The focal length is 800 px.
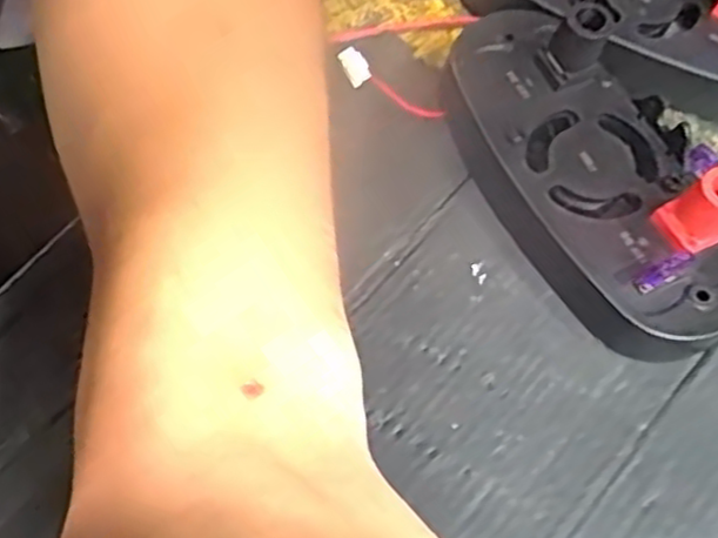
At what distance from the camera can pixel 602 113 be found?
10.04 inches

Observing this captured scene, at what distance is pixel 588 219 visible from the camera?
23.9 cm

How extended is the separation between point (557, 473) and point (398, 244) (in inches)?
3.04

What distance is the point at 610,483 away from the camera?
0.723 ft

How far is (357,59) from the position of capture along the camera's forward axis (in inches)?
8.35

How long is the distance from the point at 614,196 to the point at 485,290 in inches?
1.77

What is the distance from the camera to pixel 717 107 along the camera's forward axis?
27.6cm

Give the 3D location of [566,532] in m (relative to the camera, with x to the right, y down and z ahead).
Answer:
(0.052, 0.069, 0.214)

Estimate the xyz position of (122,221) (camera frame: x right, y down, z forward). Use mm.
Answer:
(-50, -10, 162)

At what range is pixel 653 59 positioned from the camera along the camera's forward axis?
270mm

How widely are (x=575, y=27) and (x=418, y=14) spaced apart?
0.064 m

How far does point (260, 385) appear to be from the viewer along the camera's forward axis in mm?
145

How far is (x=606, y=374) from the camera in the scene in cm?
23.2

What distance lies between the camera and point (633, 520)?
21.7 cm

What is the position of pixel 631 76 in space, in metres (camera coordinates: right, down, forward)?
(0.080, -0.058, 0.263)
